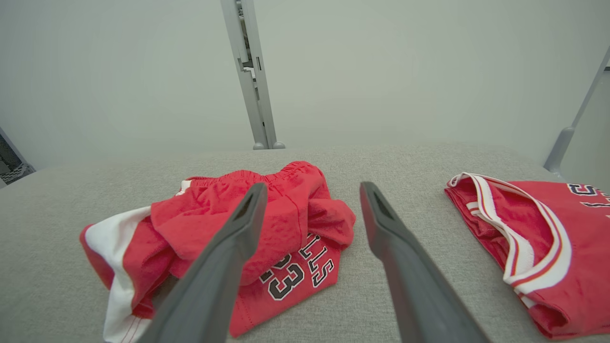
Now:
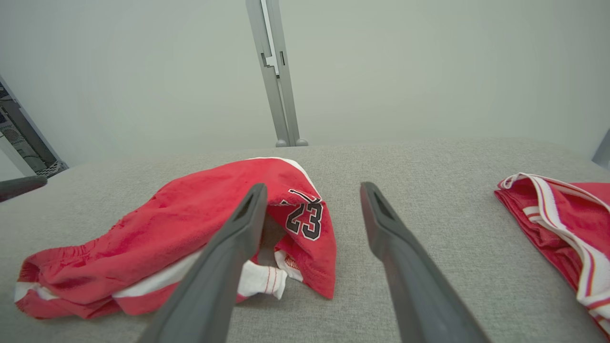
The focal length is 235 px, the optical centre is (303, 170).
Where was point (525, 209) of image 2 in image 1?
[468, 204]
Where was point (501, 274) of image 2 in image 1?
[443, 261]
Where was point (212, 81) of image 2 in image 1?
[188, 84]
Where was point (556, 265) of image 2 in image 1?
[491, 252]
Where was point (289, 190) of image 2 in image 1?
hidden
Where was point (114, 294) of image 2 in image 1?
moved
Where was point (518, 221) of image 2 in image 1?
[462, 214]
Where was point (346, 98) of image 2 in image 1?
[321, 103]
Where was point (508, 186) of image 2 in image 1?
[454, 184]
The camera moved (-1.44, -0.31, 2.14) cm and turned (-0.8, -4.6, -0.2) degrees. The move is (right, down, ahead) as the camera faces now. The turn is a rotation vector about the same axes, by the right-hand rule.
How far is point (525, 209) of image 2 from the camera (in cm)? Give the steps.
Same point in image 1: (468, 204)
Lens distortion: too large to triangulate
Depth ≈ 22.4 cm
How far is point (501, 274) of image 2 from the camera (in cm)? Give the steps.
Same point in image 1: (443, 261)
Lens distortion: too large to triangulate
Depth ≈ 19.0 cm
